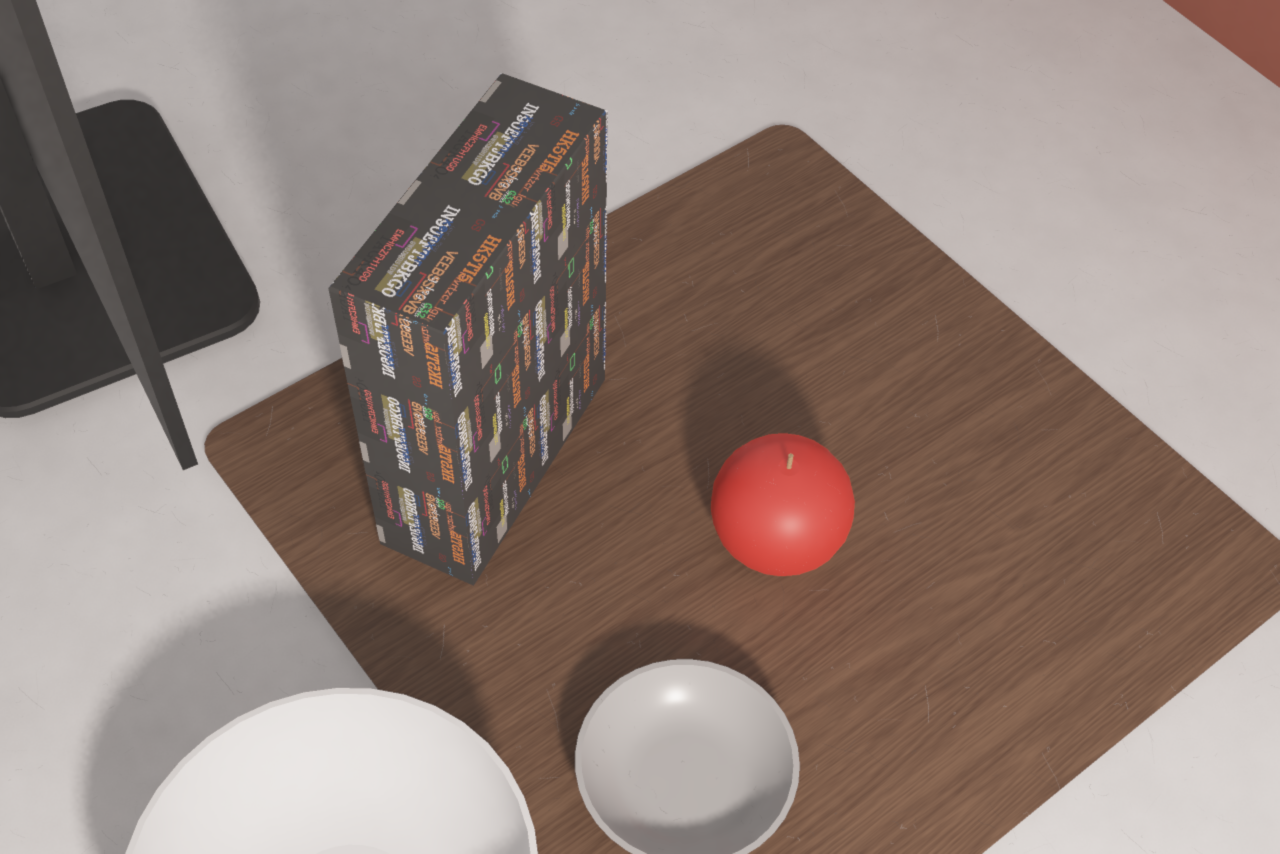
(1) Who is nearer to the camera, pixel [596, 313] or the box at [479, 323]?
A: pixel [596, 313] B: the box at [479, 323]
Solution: B
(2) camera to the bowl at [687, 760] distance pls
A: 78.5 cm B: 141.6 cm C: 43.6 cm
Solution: A
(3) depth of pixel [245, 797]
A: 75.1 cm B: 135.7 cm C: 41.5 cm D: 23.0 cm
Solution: A
